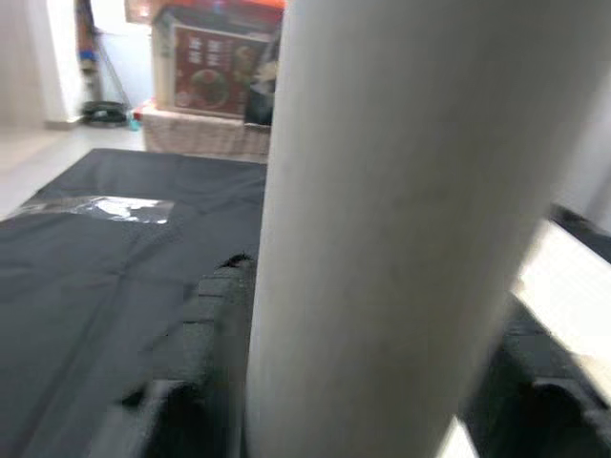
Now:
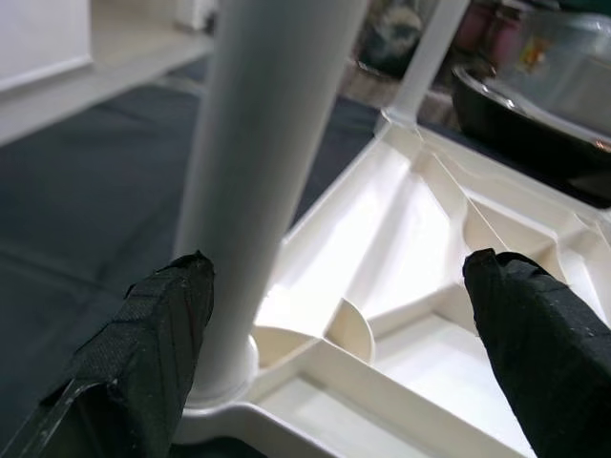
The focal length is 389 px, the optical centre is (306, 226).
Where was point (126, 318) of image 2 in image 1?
on the gripper
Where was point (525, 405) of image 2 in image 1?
on the gripper
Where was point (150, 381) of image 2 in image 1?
on the gripper
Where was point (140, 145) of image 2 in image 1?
[7, 305]
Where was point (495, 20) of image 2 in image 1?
hidden
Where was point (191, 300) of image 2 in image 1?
on the gripper
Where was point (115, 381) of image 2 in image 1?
on the gripper
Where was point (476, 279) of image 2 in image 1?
on the gripper
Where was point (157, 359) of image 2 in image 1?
on the gripper
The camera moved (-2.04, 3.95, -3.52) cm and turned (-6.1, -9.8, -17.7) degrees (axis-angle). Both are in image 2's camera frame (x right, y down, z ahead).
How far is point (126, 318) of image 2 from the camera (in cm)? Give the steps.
Match in image 1: it moves with the camera, so can't triangulate
Depth: about 7.0 cm
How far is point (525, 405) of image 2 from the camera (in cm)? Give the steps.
Match in image 1: it moves with the camera, so can't triangulate
Depth: about 7.8 cm
